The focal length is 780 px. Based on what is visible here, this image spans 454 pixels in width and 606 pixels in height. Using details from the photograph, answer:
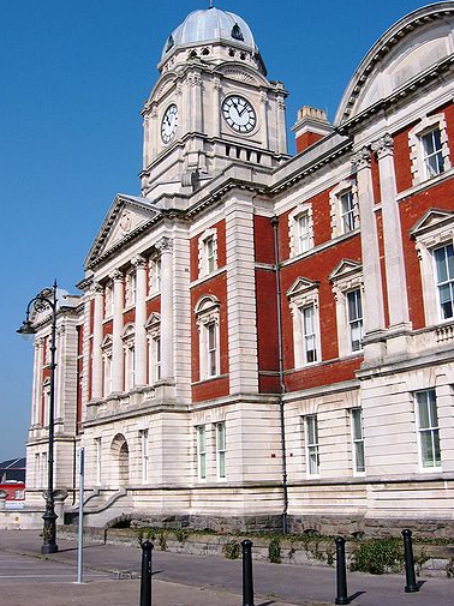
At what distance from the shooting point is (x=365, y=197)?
27319 millimetres

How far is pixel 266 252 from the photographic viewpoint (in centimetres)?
3547

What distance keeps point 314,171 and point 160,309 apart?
10703mm

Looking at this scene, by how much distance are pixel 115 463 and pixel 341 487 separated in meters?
16.3

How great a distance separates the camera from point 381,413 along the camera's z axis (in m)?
25.2

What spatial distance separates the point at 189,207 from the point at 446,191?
17.1 metres

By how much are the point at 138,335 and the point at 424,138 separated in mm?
19802

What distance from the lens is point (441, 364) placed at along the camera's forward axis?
76.4 feet

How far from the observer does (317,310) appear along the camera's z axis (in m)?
32.2

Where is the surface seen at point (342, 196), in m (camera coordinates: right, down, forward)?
(4.74, -4.37, 31.82)

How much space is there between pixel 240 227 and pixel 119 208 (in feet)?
38.2

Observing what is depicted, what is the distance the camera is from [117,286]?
44.0 metres

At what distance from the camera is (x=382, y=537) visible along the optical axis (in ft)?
79.2

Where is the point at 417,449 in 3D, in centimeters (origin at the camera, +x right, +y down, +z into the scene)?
(583, 449, 2400)

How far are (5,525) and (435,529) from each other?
3133 centimetres

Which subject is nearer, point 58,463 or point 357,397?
point 357,397

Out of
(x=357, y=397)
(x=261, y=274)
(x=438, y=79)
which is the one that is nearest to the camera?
(x=438, y=79)

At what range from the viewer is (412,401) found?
24365 millimetres

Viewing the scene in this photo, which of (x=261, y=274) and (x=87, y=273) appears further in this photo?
(x=87, y=273)

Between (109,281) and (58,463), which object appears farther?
(58,463)

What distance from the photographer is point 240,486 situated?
106 feet

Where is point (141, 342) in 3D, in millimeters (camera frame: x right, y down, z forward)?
(-4433, 2044, 40320)

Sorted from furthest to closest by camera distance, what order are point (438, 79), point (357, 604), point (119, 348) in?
point (119, 348), point (438, 79), point (357, 604)
